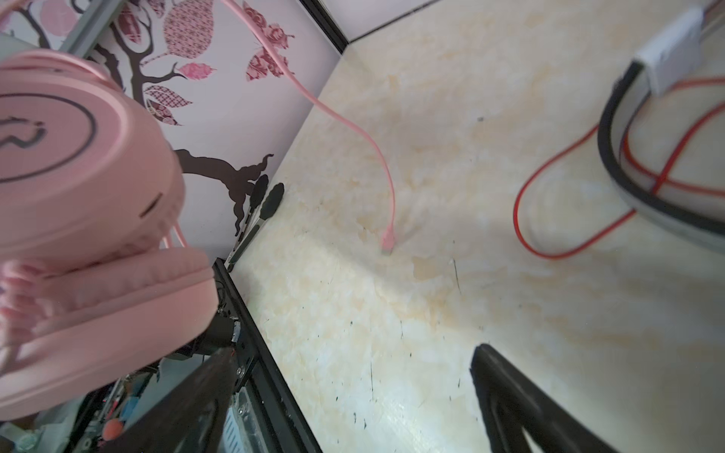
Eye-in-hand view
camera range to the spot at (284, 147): 795 mm.
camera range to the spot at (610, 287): 184 mm.
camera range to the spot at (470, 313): 238 mm.
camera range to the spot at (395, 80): 503 mm.
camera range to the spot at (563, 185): 232 mm.
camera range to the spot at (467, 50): 399 mm.
